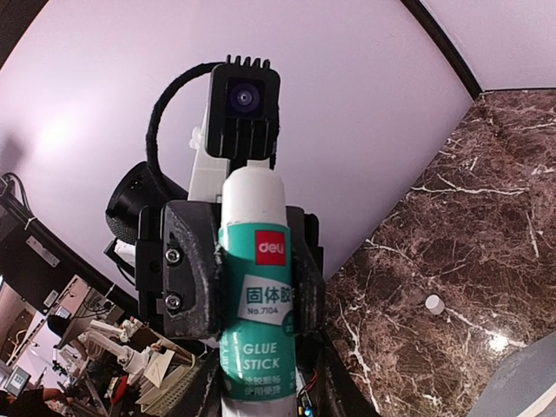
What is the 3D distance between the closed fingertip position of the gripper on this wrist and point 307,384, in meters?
0.455

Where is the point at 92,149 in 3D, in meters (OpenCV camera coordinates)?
(-0.375, -0.124, 0.545)

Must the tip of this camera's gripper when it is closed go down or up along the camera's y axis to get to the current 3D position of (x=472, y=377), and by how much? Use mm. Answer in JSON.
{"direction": "down", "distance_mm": 156}

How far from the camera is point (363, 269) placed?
587 millimetres

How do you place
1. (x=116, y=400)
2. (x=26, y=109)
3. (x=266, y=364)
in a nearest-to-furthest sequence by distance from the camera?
(x=266, y=364)
(x=26, y=109)
(x=116, y=400)

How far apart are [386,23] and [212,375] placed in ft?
2.519

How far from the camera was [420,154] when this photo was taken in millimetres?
663

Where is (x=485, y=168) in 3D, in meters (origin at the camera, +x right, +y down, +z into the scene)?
(0.417, -0.079, 0.470)

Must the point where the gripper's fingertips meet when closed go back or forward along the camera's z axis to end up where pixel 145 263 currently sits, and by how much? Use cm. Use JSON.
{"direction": "forward", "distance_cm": 4.8}

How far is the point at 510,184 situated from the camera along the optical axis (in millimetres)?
397

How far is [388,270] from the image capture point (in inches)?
20.69

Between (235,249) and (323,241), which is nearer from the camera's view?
(235,249)

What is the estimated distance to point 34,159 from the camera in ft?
1.700

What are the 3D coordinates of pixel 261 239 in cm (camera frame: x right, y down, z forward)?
(-0.3, 0.9, 8.4)

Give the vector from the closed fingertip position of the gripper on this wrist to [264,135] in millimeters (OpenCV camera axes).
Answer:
(-3, -89, 57)

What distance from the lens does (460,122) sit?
61.6 cm

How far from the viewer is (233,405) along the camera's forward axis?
0.072m

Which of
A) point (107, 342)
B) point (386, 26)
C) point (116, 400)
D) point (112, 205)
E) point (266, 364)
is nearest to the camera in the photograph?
point (266, 364)

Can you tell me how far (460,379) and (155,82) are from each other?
0.714m

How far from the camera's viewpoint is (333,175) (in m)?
0.640

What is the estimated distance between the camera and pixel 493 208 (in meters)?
0.406

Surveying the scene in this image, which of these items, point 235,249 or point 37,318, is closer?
point 235,249

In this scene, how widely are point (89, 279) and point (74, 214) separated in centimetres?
15.5

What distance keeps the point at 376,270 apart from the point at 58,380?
361.4 centimetres

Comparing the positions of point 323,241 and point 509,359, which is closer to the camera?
point 509,359

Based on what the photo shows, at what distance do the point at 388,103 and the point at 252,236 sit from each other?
660 millimetres

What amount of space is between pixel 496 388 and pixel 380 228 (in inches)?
17.04
